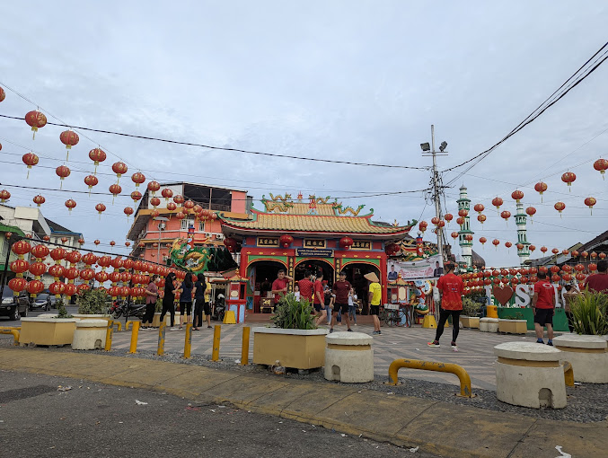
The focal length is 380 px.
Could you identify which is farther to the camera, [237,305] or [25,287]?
[237,305]

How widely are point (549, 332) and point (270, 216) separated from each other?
15.5 meters

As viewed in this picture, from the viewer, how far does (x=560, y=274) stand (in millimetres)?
25281

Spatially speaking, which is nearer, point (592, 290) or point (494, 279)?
point (592, 290)

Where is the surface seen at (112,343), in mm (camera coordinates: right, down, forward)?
(-4529, 2711, 9047)

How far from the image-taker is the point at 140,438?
3543 mm

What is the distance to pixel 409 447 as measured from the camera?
11.5 ft

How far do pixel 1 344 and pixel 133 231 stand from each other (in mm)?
44794

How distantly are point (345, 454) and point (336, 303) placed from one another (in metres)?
6.67

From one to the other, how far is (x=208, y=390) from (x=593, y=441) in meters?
4.29

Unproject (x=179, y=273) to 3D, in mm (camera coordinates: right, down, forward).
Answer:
(-5442, 1938, 16656)

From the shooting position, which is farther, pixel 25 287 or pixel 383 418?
pixel 25 287

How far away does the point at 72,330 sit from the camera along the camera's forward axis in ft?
27.4

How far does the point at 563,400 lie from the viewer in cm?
418

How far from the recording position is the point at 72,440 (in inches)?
136

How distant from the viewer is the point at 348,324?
9.83 metres

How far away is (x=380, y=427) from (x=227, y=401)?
2022 millimetres

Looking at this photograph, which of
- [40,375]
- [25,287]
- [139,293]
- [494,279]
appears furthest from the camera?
[494,279]

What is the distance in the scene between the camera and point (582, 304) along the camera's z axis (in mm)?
5922

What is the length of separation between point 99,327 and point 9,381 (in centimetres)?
219

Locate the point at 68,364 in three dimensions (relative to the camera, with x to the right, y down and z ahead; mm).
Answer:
(-4169, 2395, 6770)

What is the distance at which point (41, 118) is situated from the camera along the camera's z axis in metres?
9.19

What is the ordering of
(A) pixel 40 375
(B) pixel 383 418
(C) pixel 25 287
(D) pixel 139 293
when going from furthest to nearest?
(D) pixel 139 293 → (C) pixel 25 287 → (A) pixel 40 375 → (B) pixel 383 418
